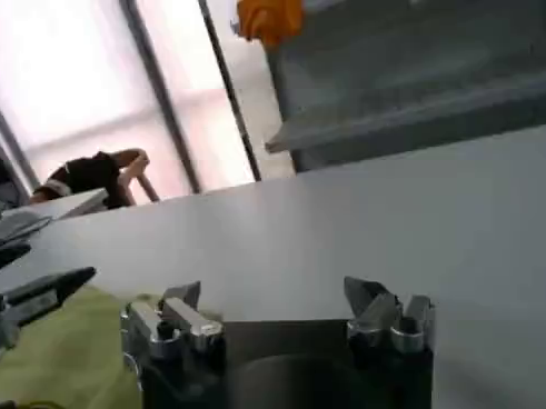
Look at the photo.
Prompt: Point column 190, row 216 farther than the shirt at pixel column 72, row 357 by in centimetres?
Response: 26.7

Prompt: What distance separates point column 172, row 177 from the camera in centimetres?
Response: 214.8

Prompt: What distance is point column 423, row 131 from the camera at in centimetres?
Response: 138.6

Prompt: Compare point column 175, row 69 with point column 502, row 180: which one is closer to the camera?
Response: point column 502, row 180

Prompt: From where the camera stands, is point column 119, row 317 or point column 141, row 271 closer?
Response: point column 119, row 317

